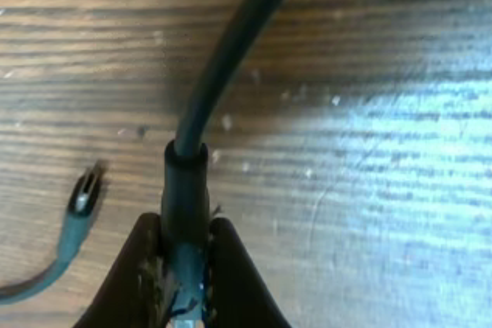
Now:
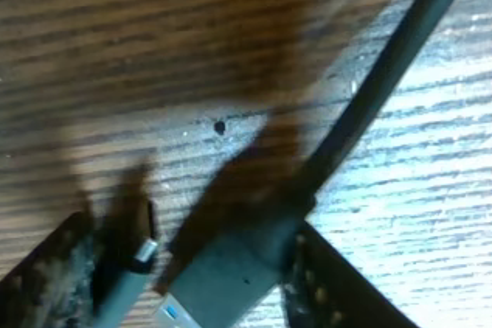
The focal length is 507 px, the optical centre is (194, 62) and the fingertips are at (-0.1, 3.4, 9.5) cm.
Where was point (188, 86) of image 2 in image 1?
[119, 100]
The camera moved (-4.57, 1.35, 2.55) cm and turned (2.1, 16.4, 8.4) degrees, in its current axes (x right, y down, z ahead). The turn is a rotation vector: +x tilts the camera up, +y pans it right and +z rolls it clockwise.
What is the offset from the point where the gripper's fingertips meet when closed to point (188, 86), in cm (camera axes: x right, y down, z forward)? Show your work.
In image 1: (119, 100)
Lens distortion: small
Without the rotation = (119, 100) rotated by (-2.1, -16.4, -8.4) degrees = (-32, 146)
Shift in x = -32 - 188 = -220 px
Pixels from centre = -32 - 194 = -226 px
Depth = (focal length * move right - pixels from centre * move ahead) / shift = (507 * (-4.57) - (-226) * 2.55) / (-220) = (-2316.99 - (-576.3)) / (-220) = -1740.69 / (-220) = 7.9 cm
Right of the camera = (x - centre x) * depth / focal length = (188 - 194) * 7.9 / 507 = -0.1 cm
Down from the camera = (y - centre y) * depth / focal length = (86 - 62) * 7.9 / 507 = 0.4 cm
From the fingertips = (right, down, depth) - fingertips = (-0.1, 0.4, 7.9) - (-0.1, 3.4, 9.5) = (0.0, -3.0, -1.6) cm
Is that point where the fingertips would close? no
